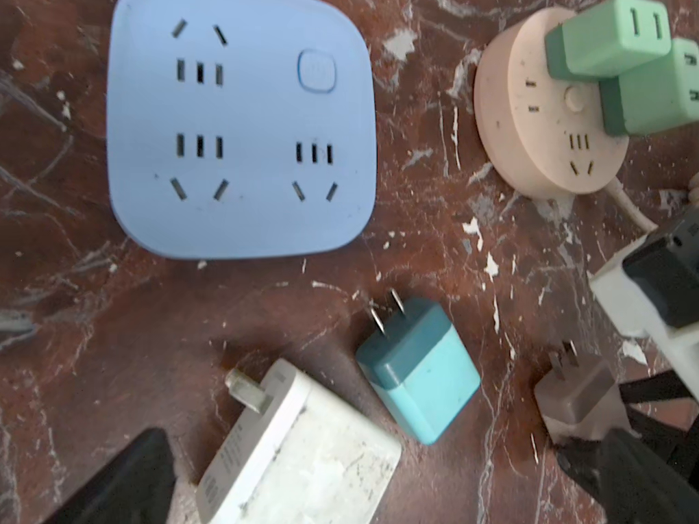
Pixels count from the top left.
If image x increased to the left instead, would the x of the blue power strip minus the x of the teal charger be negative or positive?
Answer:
Positive.
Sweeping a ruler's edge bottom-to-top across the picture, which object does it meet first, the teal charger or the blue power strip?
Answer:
The teal charger.
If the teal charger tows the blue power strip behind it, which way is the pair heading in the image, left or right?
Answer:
Right.
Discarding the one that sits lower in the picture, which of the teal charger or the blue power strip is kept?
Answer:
The blue power strip.
